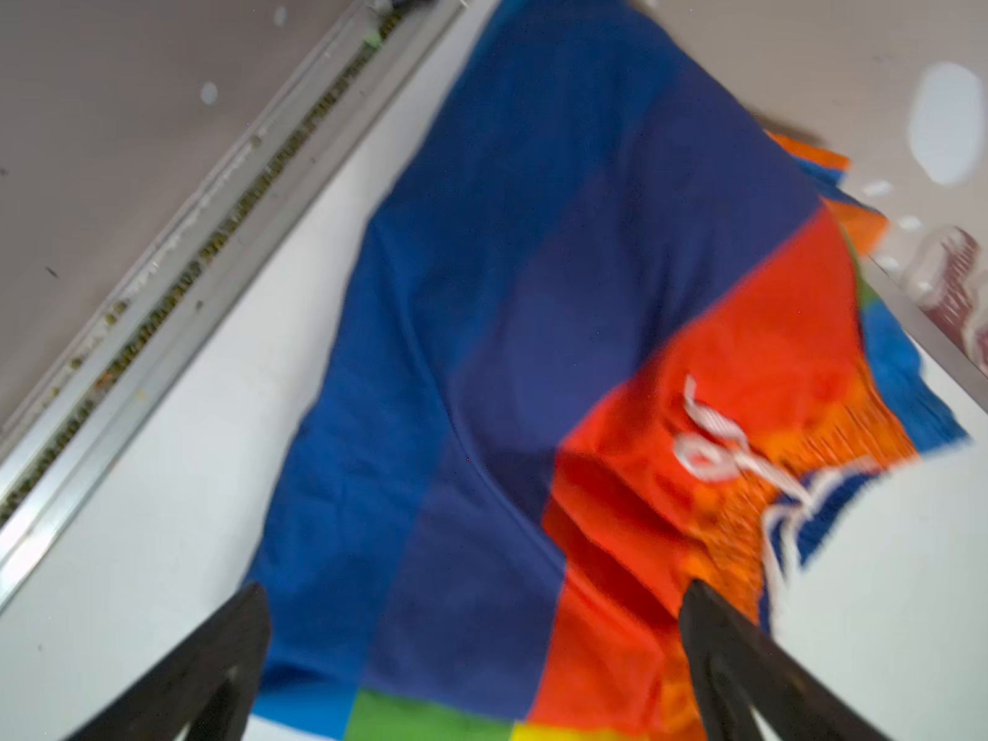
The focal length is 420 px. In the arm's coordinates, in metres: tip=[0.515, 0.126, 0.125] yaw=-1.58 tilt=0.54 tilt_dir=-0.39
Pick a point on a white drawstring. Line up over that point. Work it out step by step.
White drawstring: at (711, 461)
Going straight down, the gripper lands at: (427, 502)
Gap right in the image ~ 0.109 m
Gap up in the image ~ 0.016 m
Image right, in the arm's axes = (cos(yaw), sin(yaw)) = (cos(-1.58), sin(-1.58)) = (-0.009, -1.000)
Image up, in the arm's axes = (-sin(yaw), cos(yaw)) = (1.000, -0.009)
Move = gap right * image right + gap up * image up = 0.109 * (-0.009, -1.000) + 0.016 * (1.000, -0.009) = (0.015, -0.109) m
New position = tip + move = (0.515, 0.126) + (0.015, -0.109) = (0.530, 0.017) m
Length of the move = sqrt(0.015**2 + (-0.109)**2) = 0.110 m
Lined up before moving (within 0.02 m)? 0.110 >= 0.02, so no
